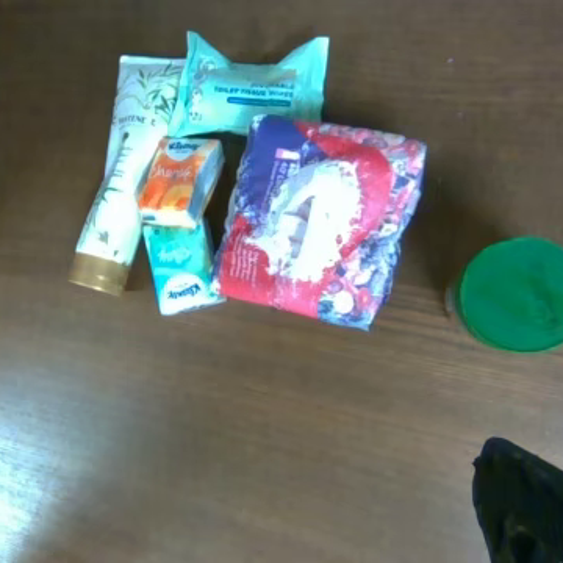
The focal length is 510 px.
In your own frame, how far and which ways do you need to move to touch the Pantene tube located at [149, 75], in centimetres? Leave out the unit. Positive means right and up and forward.
=> -5.8, 5.0, 40.1
Quick one: lateral offset from the jaws to the green packet located at [233, 93], in centimetres? Leave out the unit. Positive means right.
=> 1.4
If the gripper moves 60 cm in the direction it points, is it still short of the green packet located at [233, 93], or not?
=> no
vertical offset, wrist-cam image, gripper line to the green packet located at [233, 93]
(in centimetres) Leave out the unit. Positive means up.
=> 4.0
